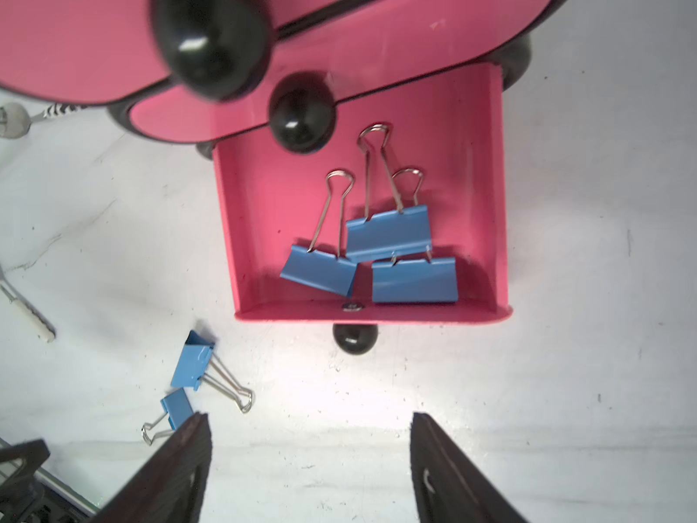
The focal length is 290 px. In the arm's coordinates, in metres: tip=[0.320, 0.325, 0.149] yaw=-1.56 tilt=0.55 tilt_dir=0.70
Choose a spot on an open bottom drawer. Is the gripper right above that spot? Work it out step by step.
Open bottom drawer: pixel (254, 219)
Spot straight below the gripper: (369, 341)
Gap right in the picture ≈ -0.090 m
Gap up in the picture ≈ 0.075 m
Picture right, in the arm's axes = (cos(yaw), sin(yaw)) = (cos(-1.56), sin(-1.56)) = (0.011, -1.000)
Picture up, in the arm's axes = (-sin(yaw), cos(yaw)) = (1.000, 0.011)
Move = gap right × picture right + gap up × picture up = -0.090 × (0.011, -1.000) + 0.075 × (1.000, 0.011) = (0.074, 0.091) m
Target = tip + move = (0.320, 0.325) + (0.074, 0.091) = (0.394, 0.416) m
Distance to move = √(0.074² + 0.091²) = 0.117 m
Lined up (within 0.02 m)? 0.117 ≥ 0.02, so no
